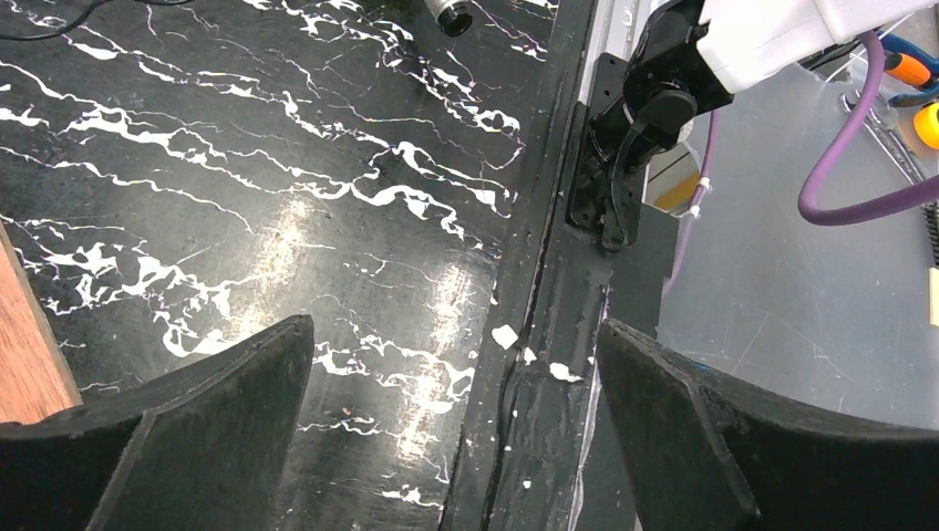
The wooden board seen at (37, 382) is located 28.4 centimeters from the end effector's fingertips.
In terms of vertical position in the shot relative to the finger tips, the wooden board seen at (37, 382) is further down.
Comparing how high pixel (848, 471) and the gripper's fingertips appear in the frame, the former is lower.
